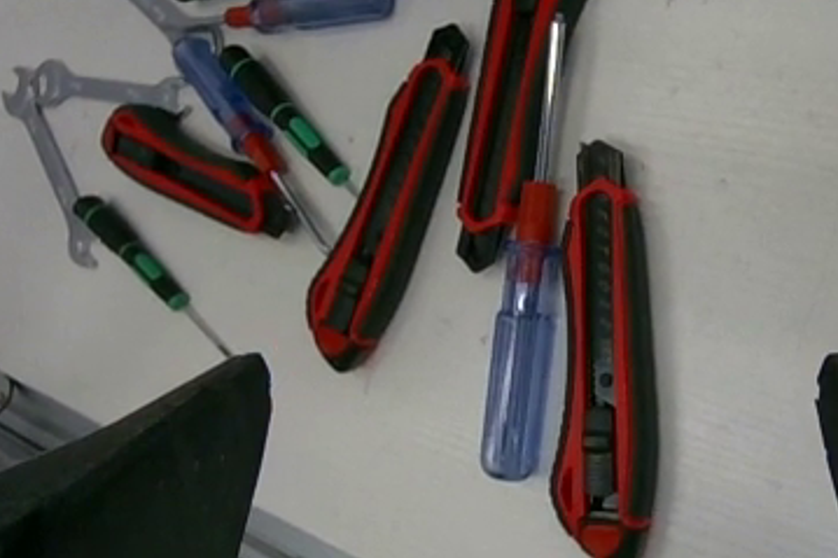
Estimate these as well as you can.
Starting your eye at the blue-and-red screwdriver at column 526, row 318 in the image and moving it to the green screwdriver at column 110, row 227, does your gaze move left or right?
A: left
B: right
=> A
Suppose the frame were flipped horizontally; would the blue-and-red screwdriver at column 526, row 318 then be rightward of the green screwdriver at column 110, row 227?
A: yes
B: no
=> B
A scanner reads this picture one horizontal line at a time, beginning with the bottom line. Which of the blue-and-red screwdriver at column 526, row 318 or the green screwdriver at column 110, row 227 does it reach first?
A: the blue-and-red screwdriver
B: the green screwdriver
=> A
